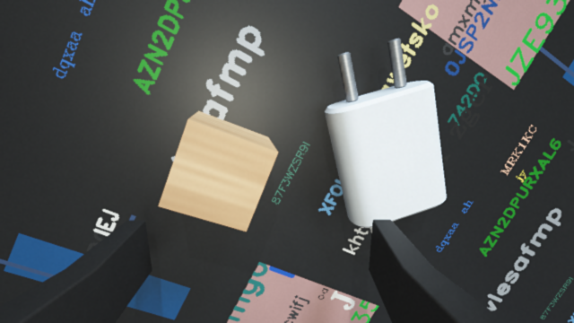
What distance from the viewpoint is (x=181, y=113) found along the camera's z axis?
0.11 m

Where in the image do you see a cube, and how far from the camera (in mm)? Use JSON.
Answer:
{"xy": [219, 171], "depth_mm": 88}

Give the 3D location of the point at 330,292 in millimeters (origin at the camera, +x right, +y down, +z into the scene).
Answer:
(20, 60, 138)

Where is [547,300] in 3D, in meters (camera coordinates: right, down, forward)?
(0.143, 0.076, 0.165)

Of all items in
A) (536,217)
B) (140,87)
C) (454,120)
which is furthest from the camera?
(536,217)

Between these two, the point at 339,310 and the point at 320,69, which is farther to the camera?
the point at 339,310

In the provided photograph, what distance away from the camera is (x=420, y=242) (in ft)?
0.46

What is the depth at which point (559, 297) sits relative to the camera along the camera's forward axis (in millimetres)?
166

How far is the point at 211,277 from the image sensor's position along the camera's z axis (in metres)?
0.13

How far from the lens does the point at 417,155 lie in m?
0.11

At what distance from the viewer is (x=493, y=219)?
144mm

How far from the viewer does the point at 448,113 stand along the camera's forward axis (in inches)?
4.98

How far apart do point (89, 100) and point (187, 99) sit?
3.2cm

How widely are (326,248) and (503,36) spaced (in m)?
0.11

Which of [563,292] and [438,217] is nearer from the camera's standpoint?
[438,217]

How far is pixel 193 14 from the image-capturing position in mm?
101

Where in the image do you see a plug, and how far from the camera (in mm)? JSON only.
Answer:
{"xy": [387, 145], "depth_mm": 105}

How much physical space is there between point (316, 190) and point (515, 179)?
0.10 m

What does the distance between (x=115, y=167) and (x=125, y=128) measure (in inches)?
0.58
